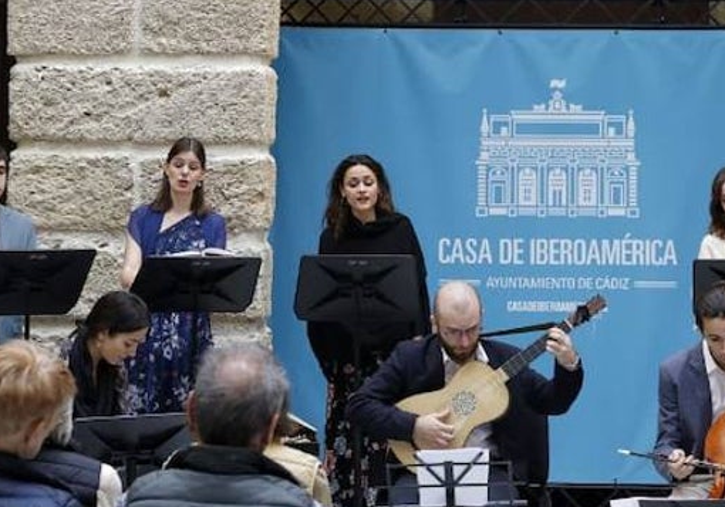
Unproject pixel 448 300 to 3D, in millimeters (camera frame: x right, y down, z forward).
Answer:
(292, 159, 8231)

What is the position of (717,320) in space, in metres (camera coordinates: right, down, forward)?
(1.20, 0.22, 8.21)

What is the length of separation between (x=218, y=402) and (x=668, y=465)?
3131 millimetres

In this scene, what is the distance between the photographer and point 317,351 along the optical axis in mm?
9355

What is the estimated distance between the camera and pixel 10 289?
8.20 m

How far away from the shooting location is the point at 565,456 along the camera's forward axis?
10.3m

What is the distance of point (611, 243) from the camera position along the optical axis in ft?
33.7

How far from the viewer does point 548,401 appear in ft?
27.3

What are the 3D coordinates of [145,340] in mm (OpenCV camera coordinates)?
(-803, 321, 8951)

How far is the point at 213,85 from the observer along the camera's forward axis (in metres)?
9.17

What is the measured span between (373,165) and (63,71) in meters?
1.25

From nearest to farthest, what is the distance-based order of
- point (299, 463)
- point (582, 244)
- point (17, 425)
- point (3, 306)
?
point (17, 425), point (299, 463), point (3, 306), point (582, 244)

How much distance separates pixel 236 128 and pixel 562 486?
2.27 meters

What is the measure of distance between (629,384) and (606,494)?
53cm

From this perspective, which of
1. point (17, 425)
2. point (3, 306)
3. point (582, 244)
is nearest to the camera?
point (17, 425)

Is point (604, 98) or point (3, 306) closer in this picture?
point (3, 306)

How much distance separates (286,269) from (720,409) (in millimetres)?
2702

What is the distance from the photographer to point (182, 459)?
5283 millimetres

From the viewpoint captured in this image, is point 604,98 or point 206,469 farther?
point 604,98

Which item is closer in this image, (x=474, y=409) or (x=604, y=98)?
(x=474, y=409)

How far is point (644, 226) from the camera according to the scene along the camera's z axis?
10287 millimetres

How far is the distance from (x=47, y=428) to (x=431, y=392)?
126 inches

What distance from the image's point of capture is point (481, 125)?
33.8ft
